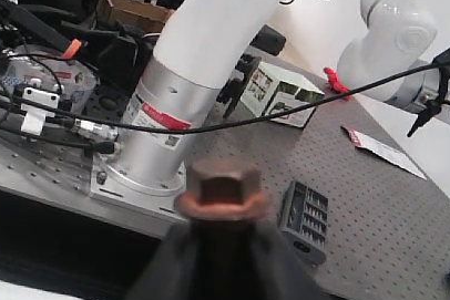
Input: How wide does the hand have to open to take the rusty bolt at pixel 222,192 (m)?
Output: 0.016 metres
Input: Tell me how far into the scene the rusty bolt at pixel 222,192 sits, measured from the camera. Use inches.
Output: 4.3 inches
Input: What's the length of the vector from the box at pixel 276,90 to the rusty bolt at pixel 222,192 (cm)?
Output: 102.4 centimetres
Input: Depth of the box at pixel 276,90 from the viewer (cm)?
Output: 112.4 centimetres
